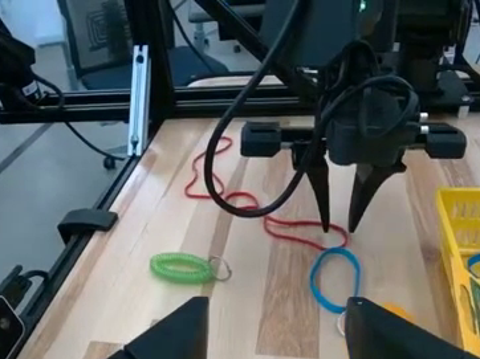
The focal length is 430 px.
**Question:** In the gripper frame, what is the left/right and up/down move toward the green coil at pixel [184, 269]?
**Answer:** Left 57 mm / down 106 mm

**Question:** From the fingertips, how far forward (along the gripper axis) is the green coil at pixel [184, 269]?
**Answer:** Around 261 mm

